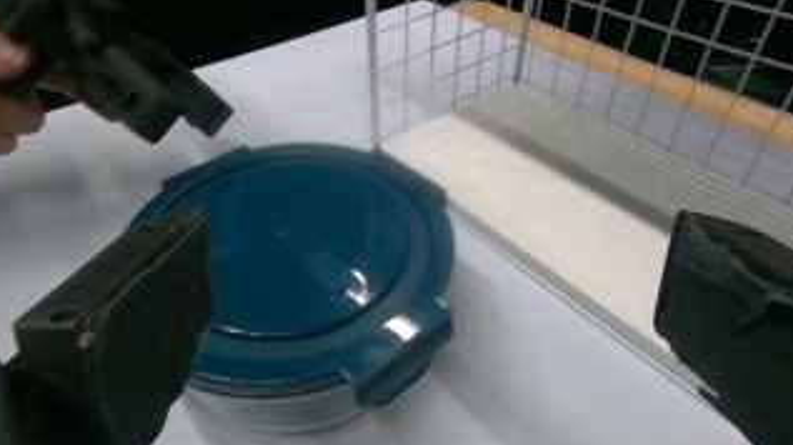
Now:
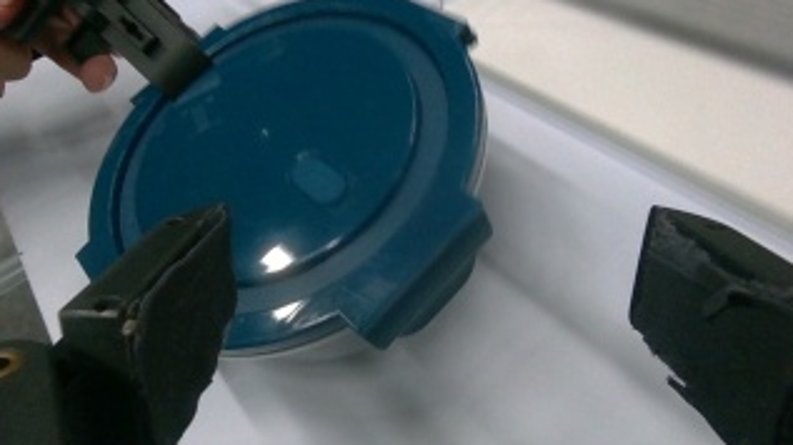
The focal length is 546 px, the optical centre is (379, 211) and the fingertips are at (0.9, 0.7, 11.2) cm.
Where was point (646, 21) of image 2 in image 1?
[571, 170]
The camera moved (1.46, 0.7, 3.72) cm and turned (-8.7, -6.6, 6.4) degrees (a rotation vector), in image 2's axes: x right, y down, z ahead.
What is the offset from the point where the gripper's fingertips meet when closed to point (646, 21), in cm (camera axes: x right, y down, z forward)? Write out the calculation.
Same point in image 1: (571, 170)
Lens distortion: small
Without the rotation = (571, 170) rotated by (8.7, 6.6, -6.4) degrees = (640, 54)
Disparity in y = 54 − 21 = 33 px
Pixels from centre = 54 − 211 = -157 px
Depth = (focal length × move down − pixels from centre × move ahead) / disparity = (546 × 0.7 − (-157) × 3.72) / 33 = (382.2 − (-584.04)) / 33 = 966.24 / 33 = 29.3 cm
Right of the camera ≈ 14.5 cm
Down from the camera ≈ -10.3 cm
Offset = (right, down, depth) − fingertips = (14.5, -10.3, 29.3) − (0.9, 0.7, 11.2) = (13.6, -11.0, 18.1) cm
Between the fingers? no
